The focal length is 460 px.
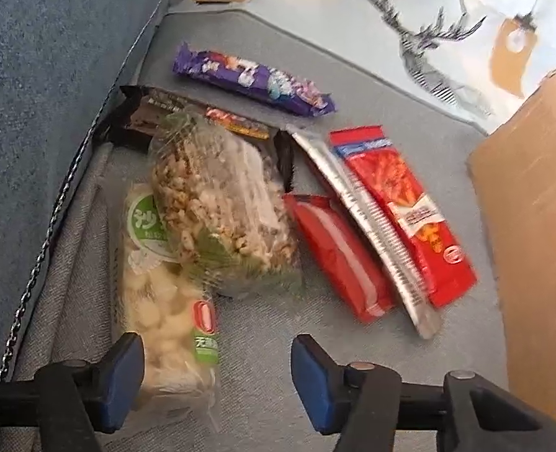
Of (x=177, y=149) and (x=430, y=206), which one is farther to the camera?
(x=430, y=206)

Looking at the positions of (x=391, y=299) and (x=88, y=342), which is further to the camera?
(x=391, y=299)

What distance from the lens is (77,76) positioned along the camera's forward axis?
0.14 meters

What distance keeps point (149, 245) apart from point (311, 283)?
97 millimetres

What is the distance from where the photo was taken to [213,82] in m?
0.30

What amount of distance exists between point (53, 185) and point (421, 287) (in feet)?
0.72

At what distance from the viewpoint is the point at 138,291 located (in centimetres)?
18.3

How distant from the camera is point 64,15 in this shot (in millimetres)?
124

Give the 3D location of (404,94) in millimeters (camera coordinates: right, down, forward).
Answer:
(125, -127, 424)

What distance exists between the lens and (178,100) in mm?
272

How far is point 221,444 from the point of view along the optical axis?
18.7cm

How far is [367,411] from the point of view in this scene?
84 millimetres

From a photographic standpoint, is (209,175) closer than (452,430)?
No

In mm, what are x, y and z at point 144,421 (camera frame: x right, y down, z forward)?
(-55, 83, 177)

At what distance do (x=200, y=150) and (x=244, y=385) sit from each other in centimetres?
11.0

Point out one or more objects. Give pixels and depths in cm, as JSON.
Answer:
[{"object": "red wafer packet", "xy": [337, 256], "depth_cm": 24.5}, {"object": "silver stick pack", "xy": [365, 228], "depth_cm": 27.6}, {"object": "white puffed-snack bag", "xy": [166, 315], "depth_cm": 18.2}, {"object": "dark wrapper", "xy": [143, 115], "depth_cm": 25.6}, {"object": "purple bar", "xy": [253, 79], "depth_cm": 30.4}, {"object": "long red pouch", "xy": [405, 209], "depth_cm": 31.2}]

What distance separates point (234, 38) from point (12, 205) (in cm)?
28.3

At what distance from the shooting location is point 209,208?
191 mm
